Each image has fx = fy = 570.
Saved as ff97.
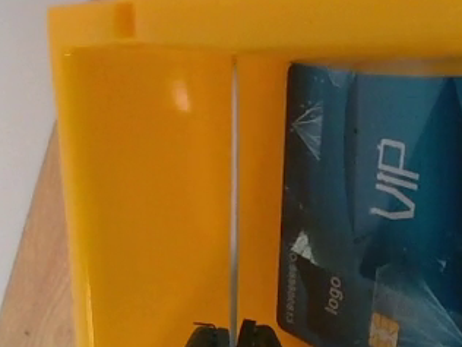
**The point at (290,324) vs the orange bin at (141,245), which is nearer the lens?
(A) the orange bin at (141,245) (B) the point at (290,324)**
A

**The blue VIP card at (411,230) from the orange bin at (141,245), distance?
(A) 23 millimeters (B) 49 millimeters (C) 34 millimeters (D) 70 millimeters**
D

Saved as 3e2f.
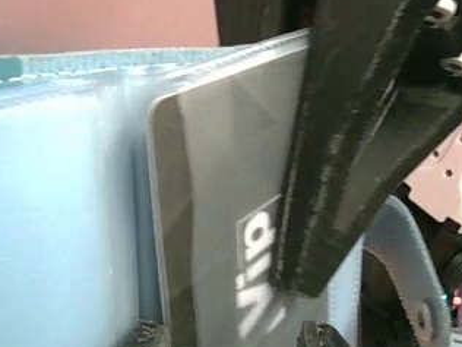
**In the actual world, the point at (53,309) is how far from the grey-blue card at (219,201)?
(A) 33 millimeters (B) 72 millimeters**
A

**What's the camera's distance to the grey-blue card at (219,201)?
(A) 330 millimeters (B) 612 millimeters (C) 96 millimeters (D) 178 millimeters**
C

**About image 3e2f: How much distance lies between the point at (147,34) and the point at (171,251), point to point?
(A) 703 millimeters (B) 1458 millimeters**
A

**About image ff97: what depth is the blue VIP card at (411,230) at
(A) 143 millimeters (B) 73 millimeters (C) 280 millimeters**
A

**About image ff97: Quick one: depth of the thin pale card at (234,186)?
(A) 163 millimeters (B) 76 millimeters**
A

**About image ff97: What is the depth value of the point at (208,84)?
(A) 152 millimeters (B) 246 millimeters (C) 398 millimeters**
A

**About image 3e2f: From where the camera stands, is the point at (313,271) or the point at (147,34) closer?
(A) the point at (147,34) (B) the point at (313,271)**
B

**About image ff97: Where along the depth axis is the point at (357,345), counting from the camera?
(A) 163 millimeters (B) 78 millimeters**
A

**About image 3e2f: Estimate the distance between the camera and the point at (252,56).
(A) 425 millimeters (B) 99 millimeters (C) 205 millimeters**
B

